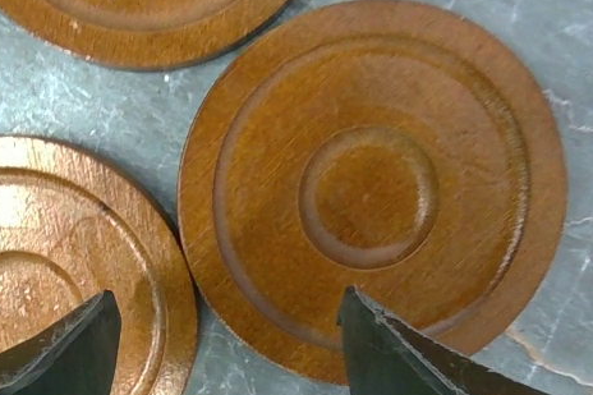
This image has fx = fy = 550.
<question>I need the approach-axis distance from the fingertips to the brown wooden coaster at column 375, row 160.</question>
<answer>~37 mm</answer>
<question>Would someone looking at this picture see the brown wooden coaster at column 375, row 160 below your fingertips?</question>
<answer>no</answer>
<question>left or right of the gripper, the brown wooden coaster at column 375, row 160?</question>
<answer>right</answer>
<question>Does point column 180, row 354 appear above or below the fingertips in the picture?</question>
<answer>below</answer>
